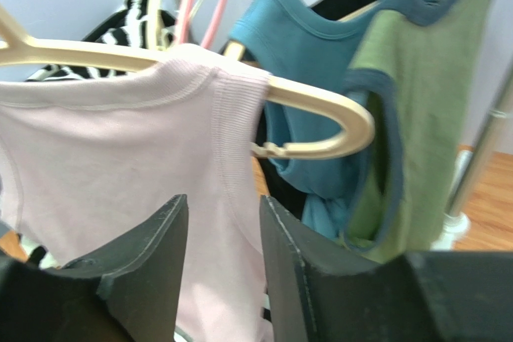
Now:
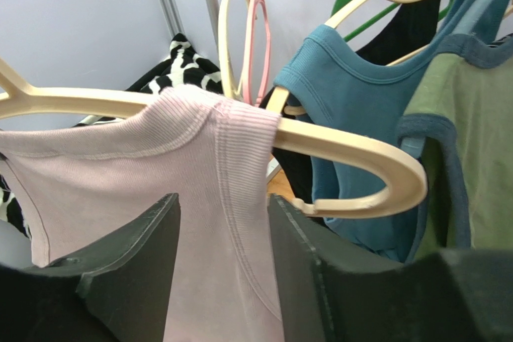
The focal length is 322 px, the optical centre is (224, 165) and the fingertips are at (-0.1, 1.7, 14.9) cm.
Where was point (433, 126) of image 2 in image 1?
[374, 80]
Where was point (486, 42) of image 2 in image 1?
out of view
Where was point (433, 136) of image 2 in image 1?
[374, 90]
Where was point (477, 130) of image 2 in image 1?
[414, 85]
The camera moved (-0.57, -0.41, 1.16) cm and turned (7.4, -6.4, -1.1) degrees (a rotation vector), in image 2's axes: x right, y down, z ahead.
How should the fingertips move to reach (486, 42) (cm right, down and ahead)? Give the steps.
Match in image 1: out of view, so can't triangulate
Estimated depth ≈ 25.0 cm
Right of the camera ≈ 20.6 cm
Down from the camera ≈ -9.8 cm
From the fingertips = (right, down, depth) − fingertips = (20.6, -9.8, 25.0) − (-0.1, 1.7, 14.9) = (20.7, -11.5, 10.1) cm
Between the fingers? no
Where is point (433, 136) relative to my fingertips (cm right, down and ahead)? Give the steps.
Match in image 1: (374, 90)
Lens distortion: small, but the point shifts too little to triangulate reliably
Estimated depth ≈ 23.0 cm
Right of the camera ≈ 15.1 cm
Down from the camera ≈ -2.1 cm
From the fingertips = (right, down, depth) − fingertips = (15.1, -2.1, 23.0) − (-0.1, 1.7, 14.9) = (15.2, -3.8, 8.1) cm
Between the fingers? no
